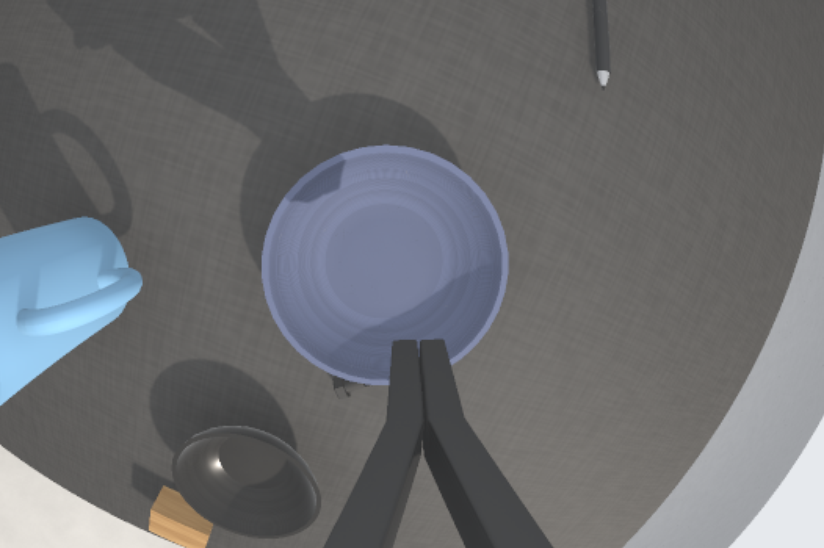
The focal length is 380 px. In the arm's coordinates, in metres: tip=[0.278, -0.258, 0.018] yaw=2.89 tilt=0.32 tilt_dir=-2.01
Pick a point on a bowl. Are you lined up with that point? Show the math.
Bowl: at (383, 260)
Spot straight below the gripper: (398, 295)
Offset right in the picture: about -0.007 m
Offset up in the picture: about 0.018 m
Picture right, in the arm's axes = (cos(yaw), sin(yaw)) = (cos(2.89), sin(2.89)) = (-0.969, 0.249)
Picture up, in the arm's axes = (-sin(yaw), cos(yaw)) = (-0.249, -0.969)
Move = offset right * picture right + offset up * picture up = -0.007 * (-0.969, 0.249) + 0.018 * (-0.249, -0.969) = (0.002, -0.019) m
Target = tip + move = (0.278, -0.258) + (0.002, -0.019) = (0.280, -0.277) m
Distance to move = sqrt(0.002^2 + (-0.019)^2) = 0.019 m
Lined up (within 0.02 m)? 0.019 < 0.02, so yes
